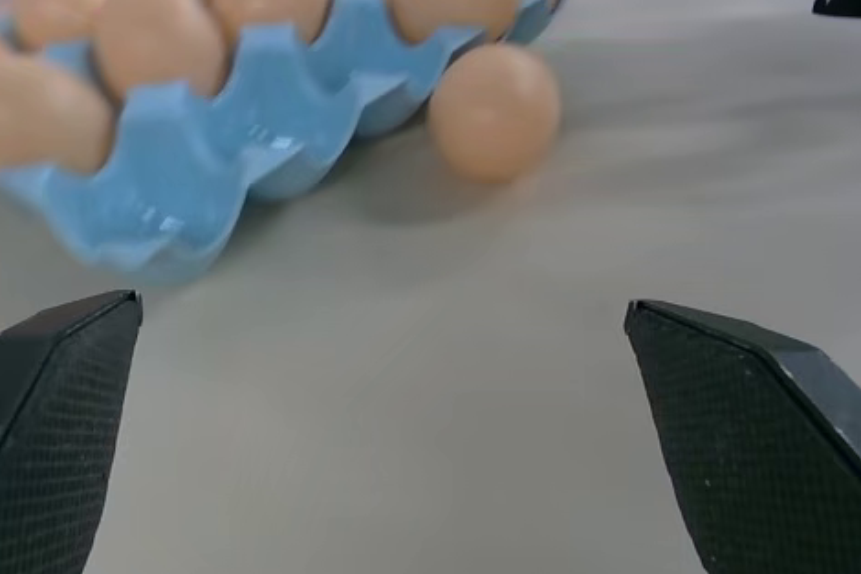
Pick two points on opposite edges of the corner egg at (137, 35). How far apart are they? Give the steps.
Actual span ≈ 4.1 cm
Edges: (92, 37), (222, 34)
Apparent span = √((222 − 92)² + (37 − 34)²) = 130 px
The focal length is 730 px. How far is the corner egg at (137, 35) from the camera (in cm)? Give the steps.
Distance = focal length × actual span ÷ apparent span = 730 × 4.1 ÷ 130 = 23.0 cm
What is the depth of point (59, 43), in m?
0.232
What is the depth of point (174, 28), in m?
0.221
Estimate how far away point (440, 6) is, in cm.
25.1
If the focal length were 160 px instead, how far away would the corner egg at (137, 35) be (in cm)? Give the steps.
Distance = focal length × actual span ÷ apparent span = 160 × 4.1 ÷ 130 = 5.0 cm
